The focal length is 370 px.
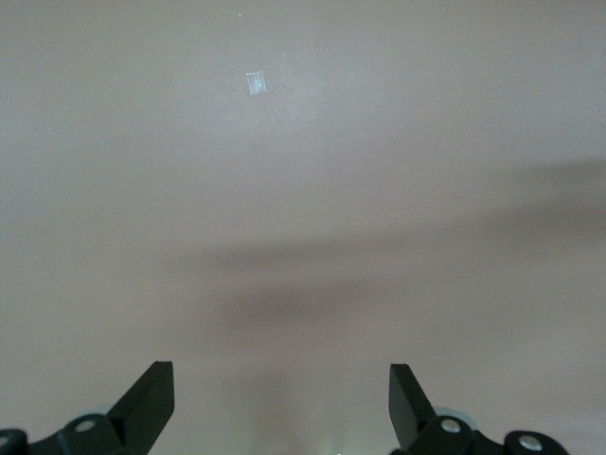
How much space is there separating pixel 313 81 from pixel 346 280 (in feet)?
1.002

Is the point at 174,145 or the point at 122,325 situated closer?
the point at 174,145

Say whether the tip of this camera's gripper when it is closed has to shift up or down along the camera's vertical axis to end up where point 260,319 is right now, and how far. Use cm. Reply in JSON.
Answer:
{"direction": "down", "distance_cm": 8.2}

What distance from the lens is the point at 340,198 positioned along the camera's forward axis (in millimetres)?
566

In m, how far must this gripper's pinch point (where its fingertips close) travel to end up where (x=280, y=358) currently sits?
0.474

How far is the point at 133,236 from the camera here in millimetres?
567

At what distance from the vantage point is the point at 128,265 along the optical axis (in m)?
0.577

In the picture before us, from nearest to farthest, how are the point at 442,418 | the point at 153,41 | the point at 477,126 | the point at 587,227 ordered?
1. the point at 442,418
2. the point at 153,41
3. the point at 477,126
4. the point at 587,227

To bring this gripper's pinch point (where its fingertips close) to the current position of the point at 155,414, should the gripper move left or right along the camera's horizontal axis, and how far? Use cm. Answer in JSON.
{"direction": "left", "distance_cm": 4.5}

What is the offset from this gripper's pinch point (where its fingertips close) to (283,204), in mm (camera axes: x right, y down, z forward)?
(-24, -104, 400)

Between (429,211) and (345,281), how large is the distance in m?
0.171

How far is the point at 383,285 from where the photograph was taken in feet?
1.948

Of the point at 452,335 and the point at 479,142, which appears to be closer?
the point at 479,142

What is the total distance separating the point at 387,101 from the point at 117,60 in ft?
1.271

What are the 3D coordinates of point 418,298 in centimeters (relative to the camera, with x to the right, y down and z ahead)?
(18.3, 10.9, 59.9)

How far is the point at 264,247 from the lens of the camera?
57.7 centimetres

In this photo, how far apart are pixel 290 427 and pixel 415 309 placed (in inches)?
11.87

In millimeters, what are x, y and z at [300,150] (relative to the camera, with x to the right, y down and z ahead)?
(-8, -121, 548)

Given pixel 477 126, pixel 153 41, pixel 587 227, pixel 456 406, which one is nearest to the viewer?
pixel 153 41

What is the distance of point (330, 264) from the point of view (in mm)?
585

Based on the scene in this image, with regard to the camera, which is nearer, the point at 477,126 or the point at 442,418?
the point at 442,418

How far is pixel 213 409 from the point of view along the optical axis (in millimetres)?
630

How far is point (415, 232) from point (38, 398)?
0.688 meters

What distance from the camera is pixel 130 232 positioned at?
0.566 metres

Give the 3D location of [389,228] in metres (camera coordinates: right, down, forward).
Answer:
(0.131, -0.004, 0.577)

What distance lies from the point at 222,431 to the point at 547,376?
0.575 meters

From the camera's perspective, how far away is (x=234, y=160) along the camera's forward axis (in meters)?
0.548
